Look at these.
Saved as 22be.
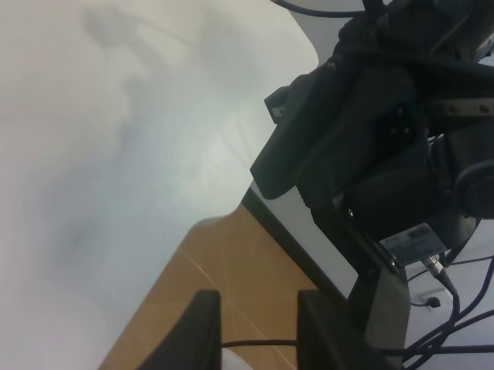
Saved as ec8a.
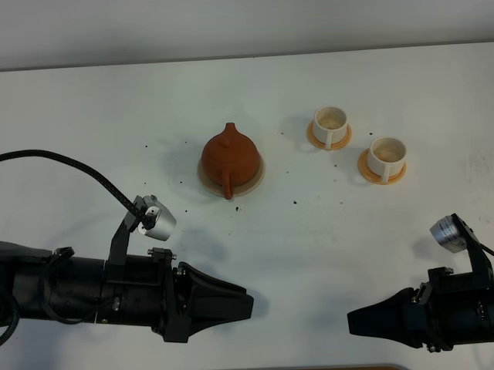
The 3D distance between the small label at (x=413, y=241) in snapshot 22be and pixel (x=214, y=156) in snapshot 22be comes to 20.6 centimetres.
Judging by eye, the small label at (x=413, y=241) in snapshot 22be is 44.3 centimetres from the camera.
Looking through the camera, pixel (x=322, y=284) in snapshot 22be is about 176.2 centimetres away.
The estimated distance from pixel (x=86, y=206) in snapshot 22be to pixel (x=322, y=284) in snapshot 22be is 157.0 centimetres.
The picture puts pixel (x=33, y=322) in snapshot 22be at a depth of 22.8 centimetres.
